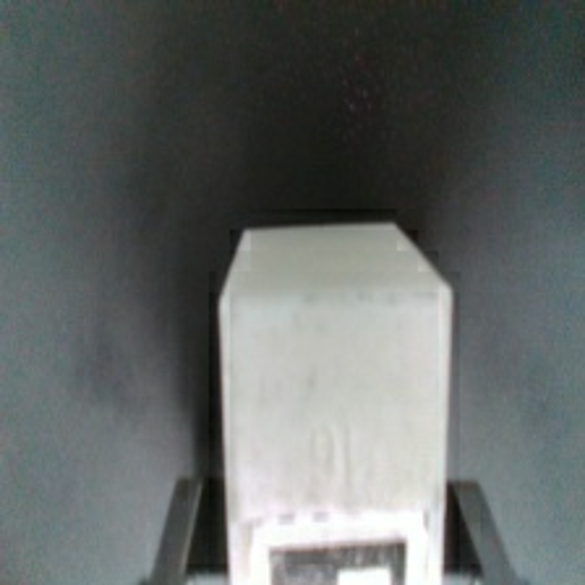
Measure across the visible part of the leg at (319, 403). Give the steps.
Real size ≈ 3.0 cm
Endpoints: (223, 403), (447, 403)
Size in the image = 447 − 223 = 224 px
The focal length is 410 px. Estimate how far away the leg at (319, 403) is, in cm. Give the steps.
Distance = focal length × real size / size in the image = 410 × 3.0 / 224 = 5.5 cm
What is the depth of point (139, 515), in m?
0.088
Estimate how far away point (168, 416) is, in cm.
8.5
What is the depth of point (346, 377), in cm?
5.5
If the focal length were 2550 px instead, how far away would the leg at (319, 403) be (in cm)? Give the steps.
Distance = focal length × real size / size in the image = 2550 × 3.0 / 224 = 34.2 cm
